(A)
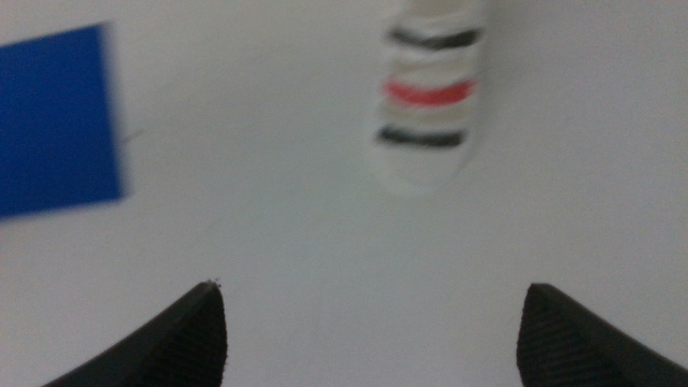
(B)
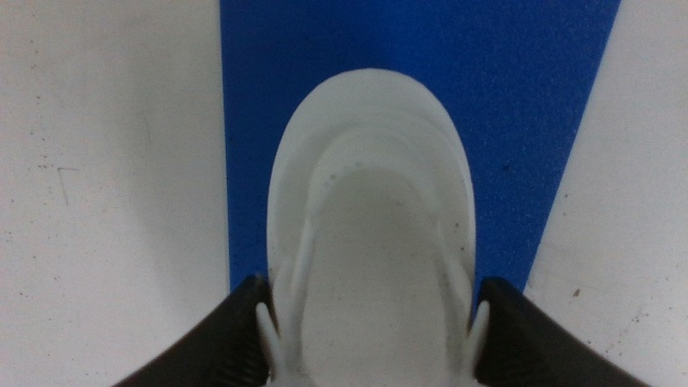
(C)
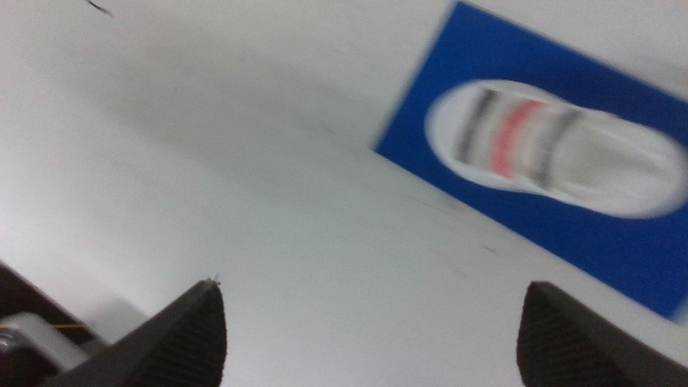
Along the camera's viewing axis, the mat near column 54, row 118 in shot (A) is 0.294 m out.
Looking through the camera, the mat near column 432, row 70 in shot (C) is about 0.288 m away.
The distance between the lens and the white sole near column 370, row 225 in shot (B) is 0.105 m.
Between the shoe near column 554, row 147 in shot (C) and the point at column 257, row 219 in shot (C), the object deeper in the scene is the point at column 257, row 219 in shot (C).
